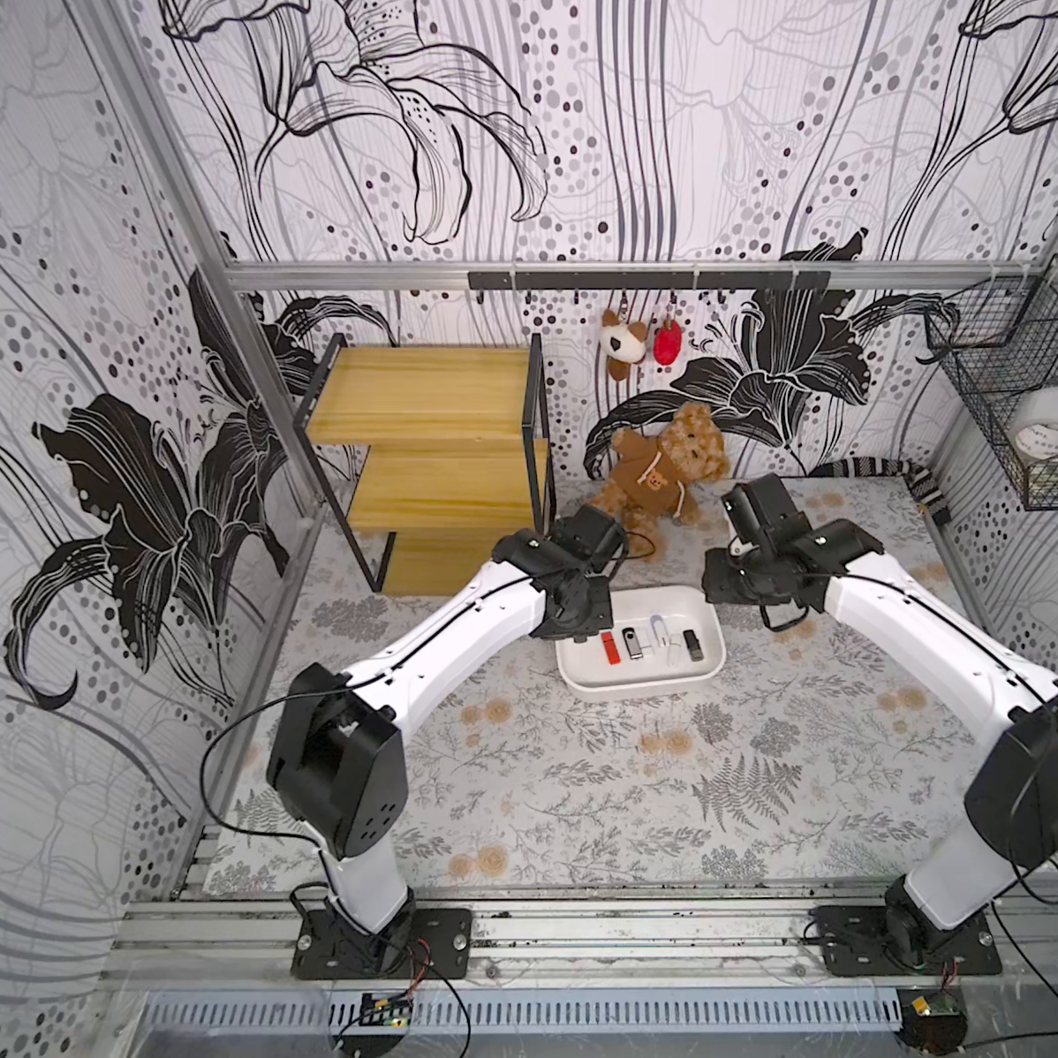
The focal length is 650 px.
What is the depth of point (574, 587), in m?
0.618
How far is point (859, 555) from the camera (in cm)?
58.5
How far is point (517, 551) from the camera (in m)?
0.606
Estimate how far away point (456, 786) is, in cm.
88.0
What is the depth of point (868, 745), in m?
0.905
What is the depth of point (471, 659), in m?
0.538
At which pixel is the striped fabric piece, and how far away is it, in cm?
(921, 478), 123.1 cm
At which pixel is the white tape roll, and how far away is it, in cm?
(1055, 419), 73.5 cm
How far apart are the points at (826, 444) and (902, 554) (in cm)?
24.4
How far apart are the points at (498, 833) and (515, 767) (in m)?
0.088
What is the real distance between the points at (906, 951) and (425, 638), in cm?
59.4
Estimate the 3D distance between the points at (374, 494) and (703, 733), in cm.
60.7
